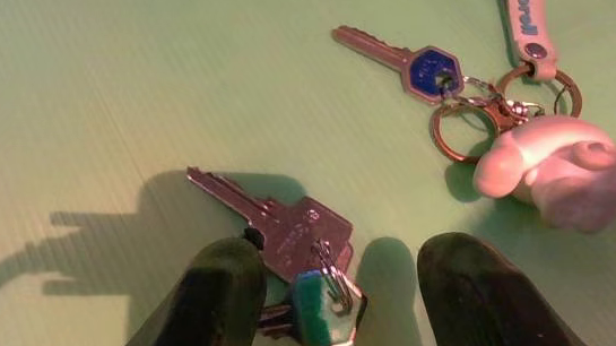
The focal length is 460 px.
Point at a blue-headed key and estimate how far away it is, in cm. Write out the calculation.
Location: (431, 71)
Opposite edges: (338, 27), (461, 89)
Span in pixels = √((461 − 338)² + (89 − 27)²) = 138 px
True span ≈ 5.0 cm
Depth = focal length × true span ÷ span in pixels = 460 × 5.0 ÷ 138 = 16.7 cm
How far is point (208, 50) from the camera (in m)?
0.16
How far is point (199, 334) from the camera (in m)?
0.07
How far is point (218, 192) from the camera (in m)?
0.14
